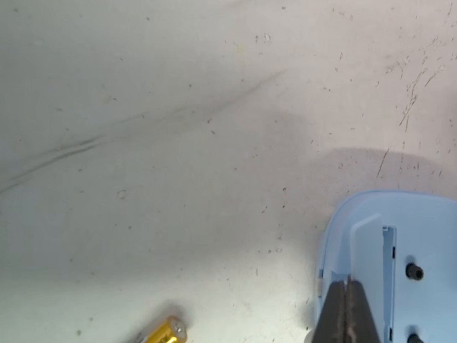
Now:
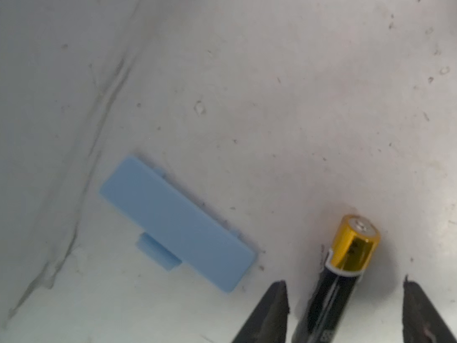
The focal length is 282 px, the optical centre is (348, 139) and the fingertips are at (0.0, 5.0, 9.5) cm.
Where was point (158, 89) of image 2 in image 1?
[102, 169]
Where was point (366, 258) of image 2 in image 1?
out of view
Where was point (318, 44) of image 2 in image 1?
[220, 199]
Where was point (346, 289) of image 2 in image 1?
out of view
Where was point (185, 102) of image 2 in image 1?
[115, 186]
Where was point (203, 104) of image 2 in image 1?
[126, 193]
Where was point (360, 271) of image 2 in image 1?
out of view
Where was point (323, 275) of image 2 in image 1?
out of view
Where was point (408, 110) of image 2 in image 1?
[249, 263]
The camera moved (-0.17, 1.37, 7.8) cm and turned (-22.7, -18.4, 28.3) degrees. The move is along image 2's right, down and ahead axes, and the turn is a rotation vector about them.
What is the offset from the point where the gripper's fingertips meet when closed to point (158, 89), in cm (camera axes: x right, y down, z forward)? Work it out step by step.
Same point in image 1: (102, 169)
Lens distortion: small
With the camera's turn undone = (102, 169) rotated by (22.7, 18.4, -28.3) degrees = (241, 136)
Shift in x = 241 - 158 = 83 px
Pixels from centre = 241 - 348 = -107 px
Depth = (focal length · move right - pixels from centre · move ahead) / shift = (282 · (-0.17) - (-107) · 7.8) / 83 = (-47.94 - (-834.6)) / 83 = 786.66 / 83 = 9.5 cm
Right of the camera = (x - centre x) · depth / focal length = (158 - 348) · 9.5 / 282 = -6.4 cm
Down from the camera = (y - centre y) · depth / focal length = (89 - 139) · 9.5 / 282 = -1.7 cm
Offset = (right, down, depth) - fingertips = (-6.4, -1.7, 9.5) - (0.0, 5.0, 9.5) = (-6.4, -6.7, 0.0) cm
Between the fingers? no
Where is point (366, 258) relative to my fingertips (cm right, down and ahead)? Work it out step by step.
Same point in image 1: out of view, so can't triangulate
Estimated depth ≈ 9.2 cm
Right of the camera ≈ 0.6 cm
Down from the camera ≈ 3.6 cm
Offset = (right, down, depth) - fingertips = (0.6, 3.6, 9.2) - (0.0, 5.0, 9.5) = (0.6, -1.4, -0.3) cm
Between the fingers? maybe
